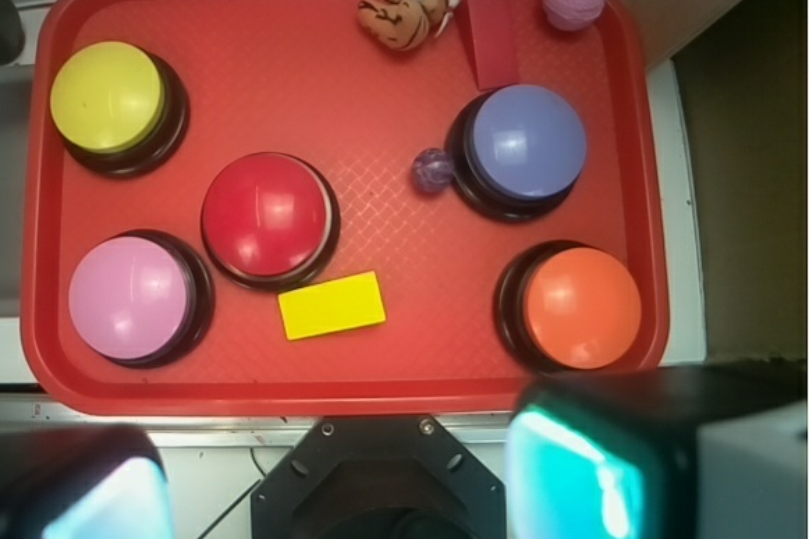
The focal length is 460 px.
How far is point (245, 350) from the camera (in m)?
0.29
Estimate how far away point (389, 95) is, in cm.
30.7
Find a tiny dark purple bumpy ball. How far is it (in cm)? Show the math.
Pixel: (430, 170)
Opposite edges: (432, 148), (432, 195)
Size in the image = 195 - 148 = 47 px
True size ≈ 2.8 cm
Distance = focal length × true size / size in the image = 460 × 2.8 / 47 = 27.4 cm
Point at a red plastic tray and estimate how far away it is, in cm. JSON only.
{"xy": [336, 380], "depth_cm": 29.2}
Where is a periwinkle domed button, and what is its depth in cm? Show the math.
Pixel: (524, 141)
Opposite edges: (455, 168), (585, 136)
Size in the image = √((585 - 455)² + (168 - 136)²) = 134 px
True size ≈ 8.0 cm
Distance = focal length × true size / size in the image = 460 × 8.0 / 134 = 27.5 cm
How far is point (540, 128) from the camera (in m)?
0.27
